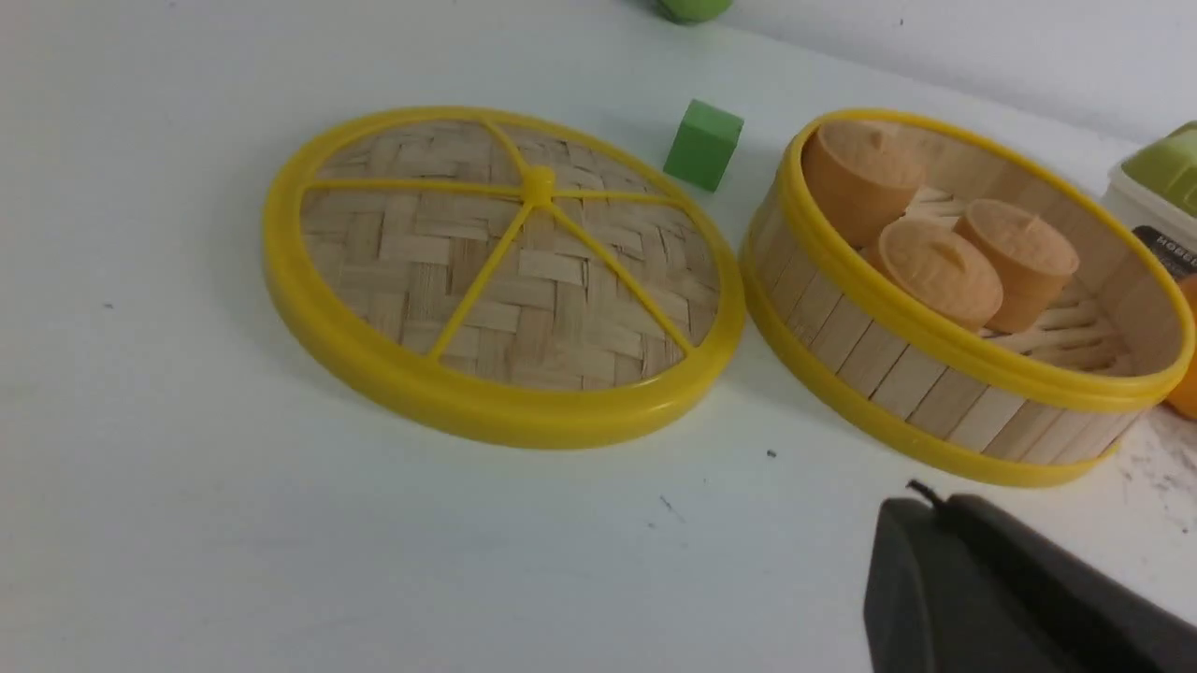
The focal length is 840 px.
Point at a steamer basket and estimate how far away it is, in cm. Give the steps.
Position in the image: (901, 365)
Edge pixels: (770, 190), (1142, 412)
Span in pixels = √((1142 − 770)² + (412 − 190)²) = 433 px
Physical span ≈ 19.1 cm
Distance = focal length × physical span / span in pixels = 840 × 19.1 / 433 = 37.1 cm
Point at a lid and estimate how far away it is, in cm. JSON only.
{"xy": [504, 271], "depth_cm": 34.7}
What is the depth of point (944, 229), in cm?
39.3
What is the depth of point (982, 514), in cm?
10.9
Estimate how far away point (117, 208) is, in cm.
35.4
